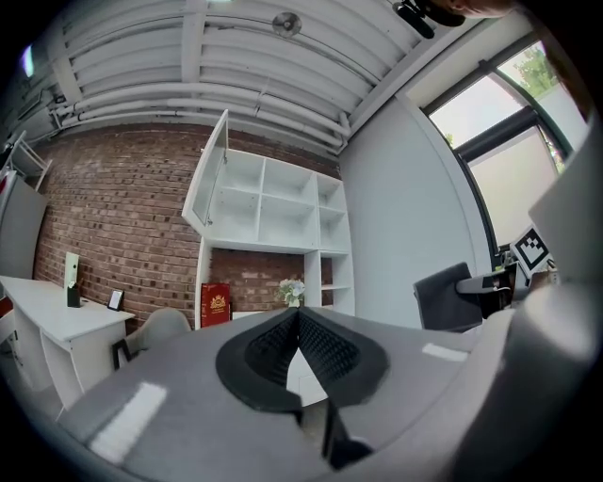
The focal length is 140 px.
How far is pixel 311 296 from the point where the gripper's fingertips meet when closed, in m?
0.92

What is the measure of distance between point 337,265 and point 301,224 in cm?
47.0

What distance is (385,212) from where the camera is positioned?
3.793 ft

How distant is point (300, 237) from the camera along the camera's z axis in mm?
1188

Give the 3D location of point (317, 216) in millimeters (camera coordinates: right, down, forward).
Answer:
(135, -169, 1015)

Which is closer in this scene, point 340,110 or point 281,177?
point 281,177

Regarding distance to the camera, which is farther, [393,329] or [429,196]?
[429,196]

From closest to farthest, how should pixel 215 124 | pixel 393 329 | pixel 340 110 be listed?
pixel 393 329 → pixel 215 124 → pixel 340 110

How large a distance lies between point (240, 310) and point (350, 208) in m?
1.49

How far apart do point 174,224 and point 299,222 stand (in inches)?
38.92

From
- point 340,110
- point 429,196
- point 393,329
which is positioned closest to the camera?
point 393,329

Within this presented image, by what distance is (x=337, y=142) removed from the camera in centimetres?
145.8

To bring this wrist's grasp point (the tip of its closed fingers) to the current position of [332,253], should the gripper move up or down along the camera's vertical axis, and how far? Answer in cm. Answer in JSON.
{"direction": "down", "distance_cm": 5.1}

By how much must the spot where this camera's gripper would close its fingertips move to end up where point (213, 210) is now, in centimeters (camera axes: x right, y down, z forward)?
(-52.8, -22.9, 66.7)

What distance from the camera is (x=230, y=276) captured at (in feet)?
3.10

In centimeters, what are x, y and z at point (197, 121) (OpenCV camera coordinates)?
(-108.9, -126.0, 106.0)

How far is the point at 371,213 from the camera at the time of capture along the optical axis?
1301mm

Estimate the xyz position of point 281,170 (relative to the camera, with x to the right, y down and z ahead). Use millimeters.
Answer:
(-146, -555, 1078)

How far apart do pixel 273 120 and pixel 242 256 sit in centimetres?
135.0

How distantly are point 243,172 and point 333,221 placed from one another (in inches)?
34.80

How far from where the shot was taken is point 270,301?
3.355ft

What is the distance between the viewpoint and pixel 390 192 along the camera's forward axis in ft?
3.67

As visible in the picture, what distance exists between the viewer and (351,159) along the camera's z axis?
63.44 inches

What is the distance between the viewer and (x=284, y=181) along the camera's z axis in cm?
119.6

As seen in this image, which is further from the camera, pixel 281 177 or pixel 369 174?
pixel 369 174

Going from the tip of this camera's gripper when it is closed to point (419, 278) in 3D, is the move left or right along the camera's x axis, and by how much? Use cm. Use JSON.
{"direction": "right", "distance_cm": 86.1}

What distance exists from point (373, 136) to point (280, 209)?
1377 mm
